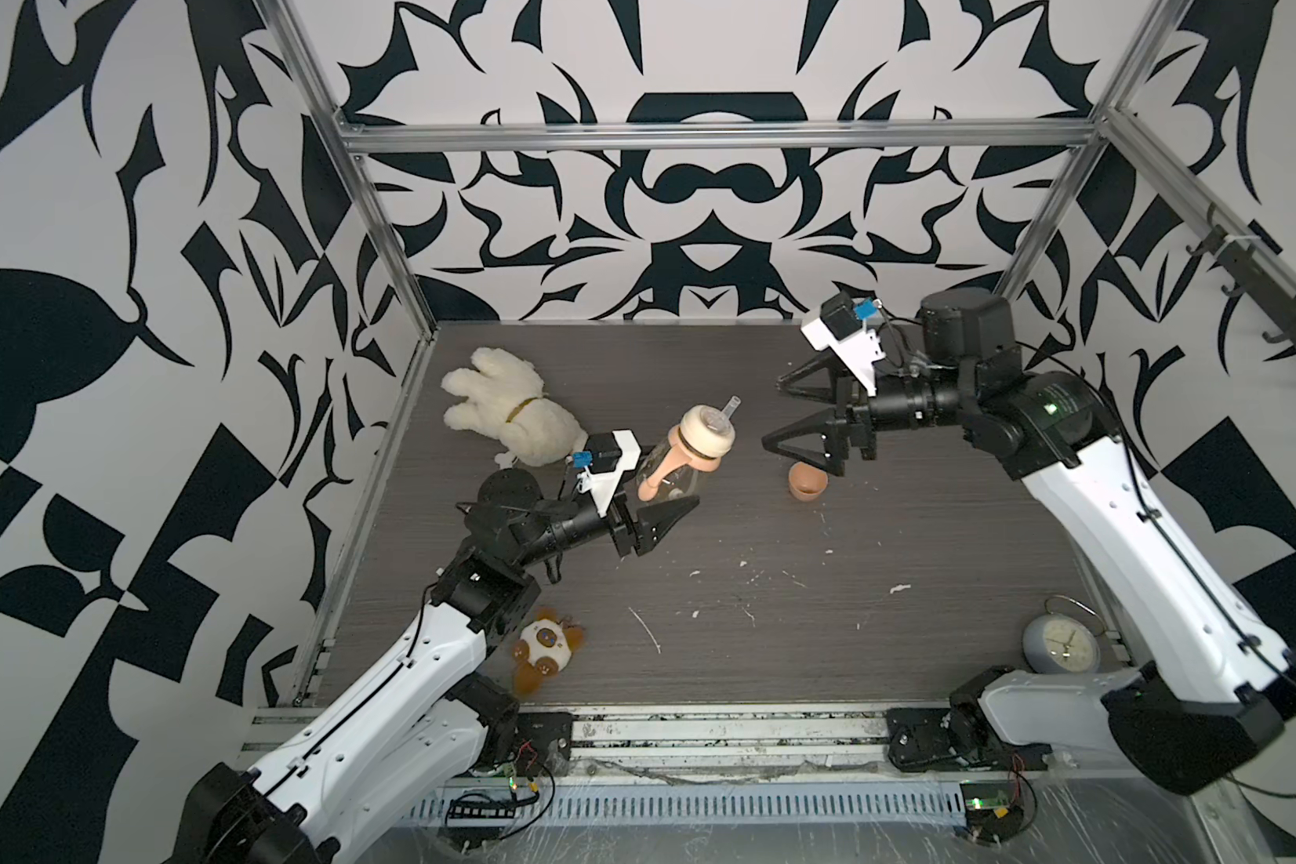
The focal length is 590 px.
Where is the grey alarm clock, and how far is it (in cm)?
(1049, 637), 80.6 cm
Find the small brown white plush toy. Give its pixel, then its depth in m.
(546, 647), 0.805 m
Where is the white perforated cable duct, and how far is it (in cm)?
(756, 804), 71.9 cm
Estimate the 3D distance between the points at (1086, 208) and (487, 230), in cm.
105.6
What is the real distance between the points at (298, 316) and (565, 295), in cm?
48.3
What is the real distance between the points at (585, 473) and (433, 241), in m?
0.743
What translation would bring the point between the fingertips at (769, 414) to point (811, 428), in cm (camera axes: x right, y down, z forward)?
2.7, 0.9, -7.5
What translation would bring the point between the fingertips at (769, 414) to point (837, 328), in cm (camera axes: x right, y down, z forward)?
4.9, -8.0, -7.9
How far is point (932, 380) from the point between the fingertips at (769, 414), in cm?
15.7
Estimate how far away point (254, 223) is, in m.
0.786
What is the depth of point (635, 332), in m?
1.267
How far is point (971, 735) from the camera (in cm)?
66.1
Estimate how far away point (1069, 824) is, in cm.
70.6
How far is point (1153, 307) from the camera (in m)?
0.853
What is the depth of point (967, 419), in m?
0.494
